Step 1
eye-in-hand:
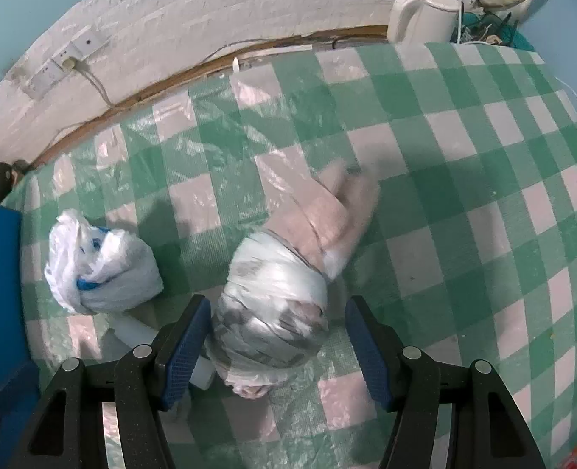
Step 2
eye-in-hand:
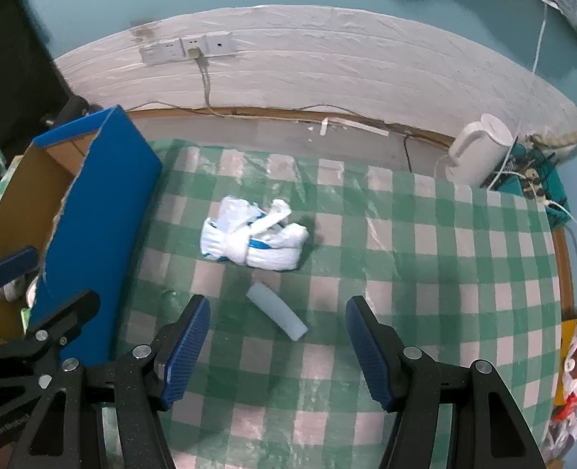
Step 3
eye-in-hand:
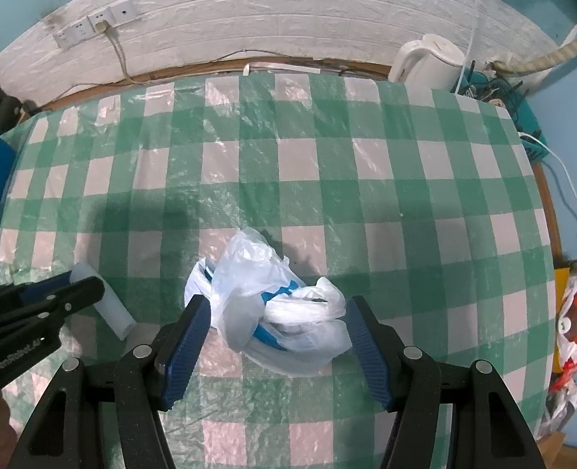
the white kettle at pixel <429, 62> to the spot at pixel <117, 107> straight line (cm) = 60.4
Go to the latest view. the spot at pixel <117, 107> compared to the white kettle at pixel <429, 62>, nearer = spot at pixel <117, 107>
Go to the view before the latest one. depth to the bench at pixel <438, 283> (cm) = 26.0
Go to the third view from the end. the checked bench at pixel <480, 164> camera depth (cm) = 13.9
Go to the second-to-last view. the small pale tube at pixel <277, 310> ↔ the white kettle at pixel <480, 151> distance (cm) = 70.8
